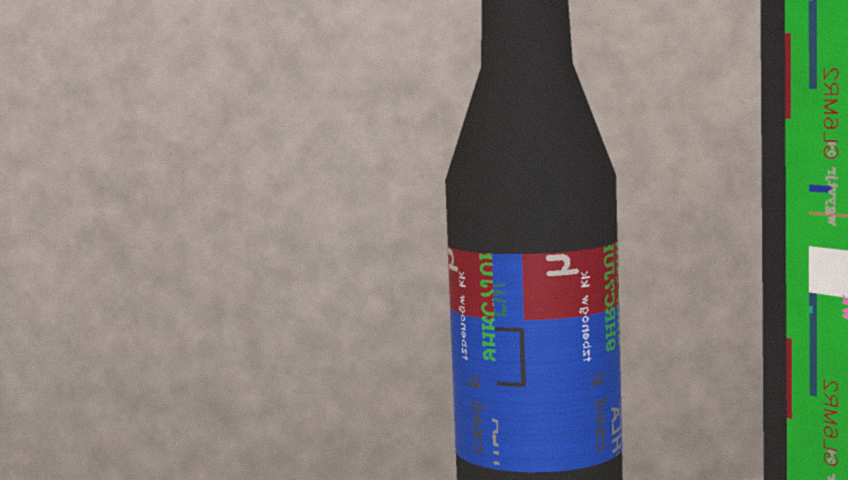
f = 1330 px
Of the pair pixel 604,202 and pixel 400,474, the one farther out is pixel 400,474.
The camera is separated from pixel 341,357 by 2.8m.
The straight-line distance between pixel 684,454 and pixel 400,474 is 0.6m.
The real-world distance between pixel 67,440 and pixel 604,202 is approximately 2.7m.
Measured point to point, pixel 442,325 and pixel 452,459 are 0.3m apart.
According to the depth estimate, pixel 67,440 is 3.0m from the camera.
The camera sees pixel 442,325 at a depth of 2.8m.
